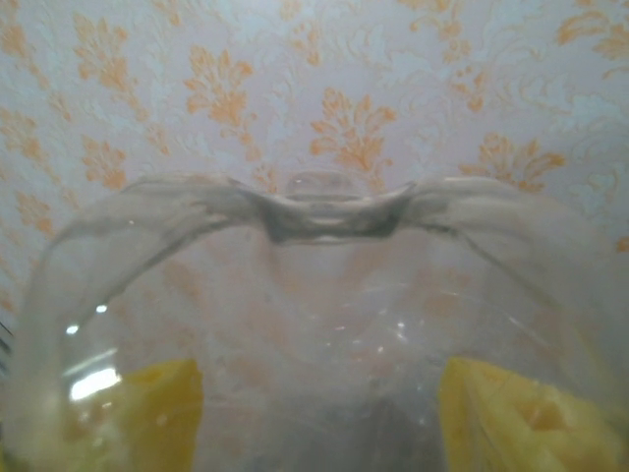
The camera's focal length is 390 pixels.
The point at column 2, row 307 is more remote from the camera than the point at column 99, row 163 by 21.1 cm.
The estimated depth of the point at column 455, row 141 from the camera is 21.8 cm.
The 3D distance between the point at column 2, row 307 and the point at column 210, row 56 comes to 52.6 cm.
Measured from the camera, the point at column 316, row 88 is 23.0 cm away.
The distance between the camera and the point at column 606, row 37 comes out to 17.3 cm.
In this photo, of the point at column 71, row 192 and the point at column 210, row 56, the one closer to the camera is the point at column 210, row 56.
